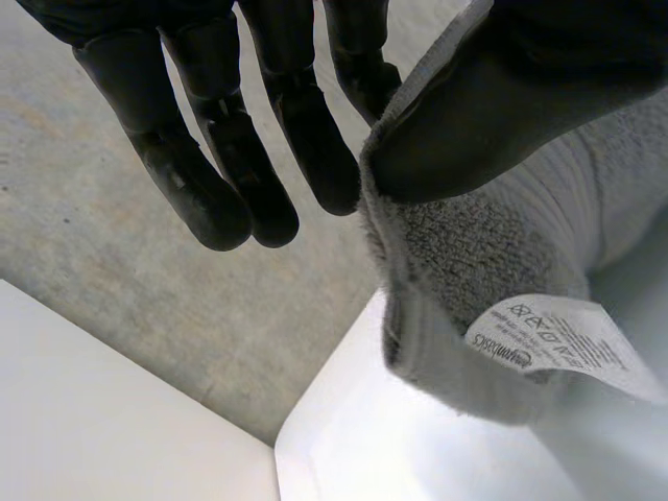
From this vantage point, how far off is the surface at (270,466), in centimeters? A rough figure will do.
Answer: 62 centimeters
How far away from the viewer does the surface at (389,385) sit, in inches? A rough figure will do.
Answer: 20 inches
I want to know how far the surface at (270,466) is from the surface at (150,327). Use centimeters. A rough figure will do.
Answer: 29 centimeters
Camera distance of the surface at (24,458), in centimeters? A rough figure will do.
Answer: 36 centimeters
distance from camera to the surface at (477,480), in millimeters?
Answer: 334 millimeters
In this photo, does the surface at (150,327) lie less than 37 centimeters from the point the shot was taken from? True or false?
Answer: false
